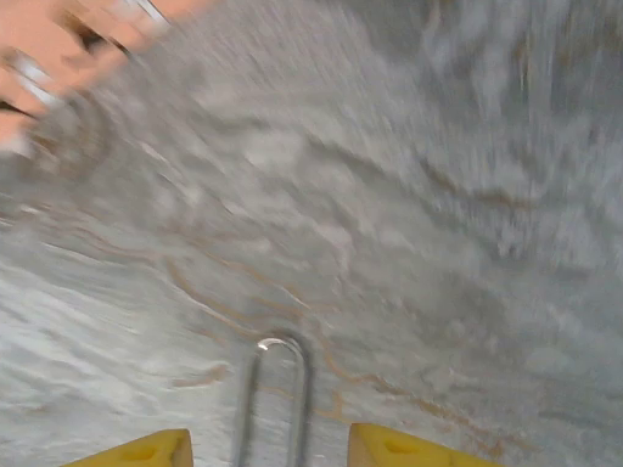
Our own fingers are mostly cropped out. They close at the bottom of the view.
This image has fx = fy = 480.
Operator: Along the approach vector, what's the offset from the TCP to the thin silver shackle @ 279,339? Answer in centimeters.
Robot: ~8 cm.
